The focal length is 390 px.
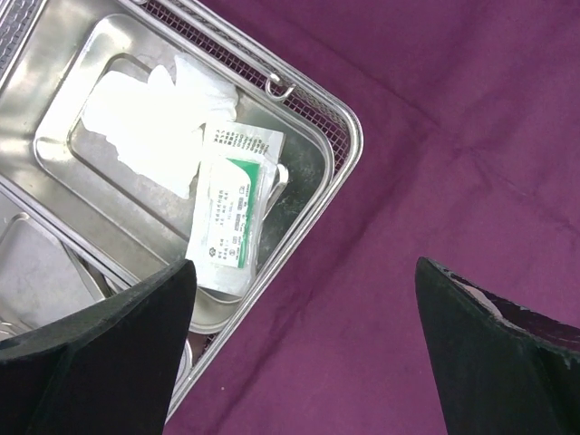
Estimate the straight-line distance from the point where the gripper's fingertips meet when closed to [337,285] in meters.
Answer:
0.15

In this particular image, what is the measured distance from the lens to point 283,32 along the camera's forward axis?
0.957ft

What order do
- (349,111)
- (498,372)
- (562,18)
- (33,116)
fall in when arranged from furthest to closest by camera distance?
(33,116) > (562,18) > (349,111) > (498,372)

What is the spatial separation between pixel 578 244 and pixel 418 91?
0.15 metres

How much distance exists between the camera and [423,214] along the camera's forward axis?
0.909 ft

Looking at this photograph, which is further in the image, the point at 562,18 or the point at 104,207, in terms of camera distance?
the point at 104,207

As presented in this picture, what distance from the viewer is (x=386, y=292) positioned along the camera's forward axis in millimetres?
285

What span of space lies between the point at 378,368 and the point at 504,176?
0.545ft

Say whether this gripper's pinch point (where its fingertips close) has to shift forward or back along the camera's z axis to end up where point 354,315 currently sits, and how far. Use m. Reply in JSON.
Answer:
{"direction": "forward", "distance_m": 0.142}

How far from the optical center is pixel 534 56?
0.844 ft

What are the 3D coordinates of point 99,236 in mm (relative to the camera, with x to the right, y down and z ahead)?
(-146, 14, 307)

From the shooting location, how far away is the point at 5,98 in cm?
29.6

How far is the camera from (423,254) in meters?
0.28

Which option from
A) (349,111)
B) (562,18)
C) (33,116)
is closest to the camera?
(349,111)

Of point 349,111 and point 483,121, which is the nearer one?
point 349,111

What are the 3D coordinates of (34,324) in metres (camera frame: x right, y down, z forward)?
(-0.220, 0.093, 0.345)

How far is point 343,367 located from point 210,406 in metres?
0.11

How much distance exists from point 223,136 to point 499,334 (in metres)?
0.25

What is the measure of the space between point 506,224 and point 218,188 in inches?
8.20

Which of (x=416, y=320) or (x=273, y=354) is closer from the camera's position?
(x=416, y=320)

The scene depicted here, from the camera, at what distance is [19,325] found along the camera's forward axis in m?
0.35

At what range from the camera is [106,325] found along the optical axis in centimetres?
8.8

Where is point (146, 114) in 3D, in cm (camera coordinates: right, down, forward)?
(-11.0, -7.9, 30.5)

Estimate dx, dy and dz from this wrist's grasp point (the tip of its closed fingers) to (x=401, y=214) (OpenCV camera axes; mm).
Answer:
(76, -21, 131)

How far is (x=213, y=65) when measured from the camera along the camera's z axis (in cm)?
25.6

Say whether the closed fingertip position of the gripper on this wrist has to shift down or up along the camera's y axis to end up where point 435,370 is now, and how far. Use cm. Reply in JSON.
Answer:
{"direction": "down", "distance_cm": 3.0}
